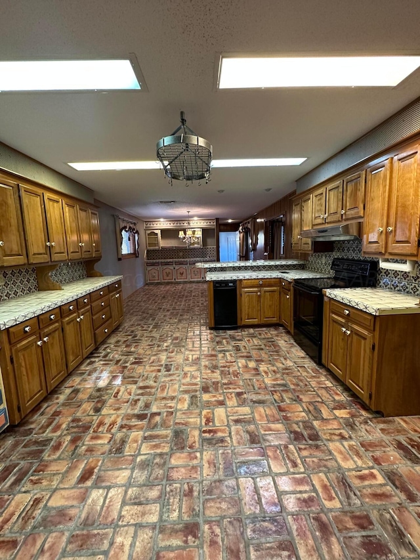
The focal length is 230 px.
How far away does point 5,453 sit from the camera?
1.70 metres

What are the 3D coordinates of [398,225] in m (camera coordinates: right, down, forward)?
(1.60, -0.46, 1.98)

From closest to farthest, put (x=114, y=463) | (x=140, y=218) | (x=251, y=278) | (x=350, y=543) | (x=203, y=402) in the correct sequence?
(x=350, y=543) → (x=114, y=463) → (x=203, y=402) → (x=251, y=278) → (x=140, y=218)

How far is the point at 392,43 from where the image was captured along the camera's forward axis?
1.33 meters

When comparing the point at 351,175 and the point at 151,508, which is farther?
the point at 351,175

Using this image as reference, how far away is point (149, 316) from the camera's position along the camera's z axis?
507 cm

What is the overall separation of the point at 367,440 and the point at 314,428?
358 millimetres

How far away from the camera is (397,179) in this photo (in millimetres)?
1980

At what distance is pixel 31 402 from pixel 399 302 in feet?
10.7

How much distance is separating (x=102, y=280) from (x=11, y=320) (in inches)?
89.8

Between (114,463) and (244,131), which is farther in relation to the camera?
(244,131)

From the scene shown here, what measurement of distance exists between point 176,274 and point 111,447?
774 centimetres

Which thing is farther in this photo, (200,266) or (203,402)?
(200,266)

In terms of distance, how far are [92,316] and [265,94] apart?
3202 millimetres

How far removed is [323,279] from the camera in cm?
327

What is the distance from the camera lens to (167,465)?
1554mm

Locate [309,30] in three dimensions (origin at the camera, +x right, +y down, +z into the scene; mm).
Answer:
(528, -1324, 1238)

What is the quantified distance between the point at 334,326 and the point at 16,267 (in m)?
3.30

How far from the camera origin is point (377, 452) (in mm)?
1601

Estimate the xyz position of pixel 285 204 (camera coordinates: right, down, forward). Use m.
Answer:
(1.76, -1.75, 5.41)

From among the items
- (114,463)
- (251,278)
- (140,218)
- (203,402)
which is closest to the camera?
(114,463)

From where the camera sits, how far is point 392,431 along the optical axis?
5.83 ft

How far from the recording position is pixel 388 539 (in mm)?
1129
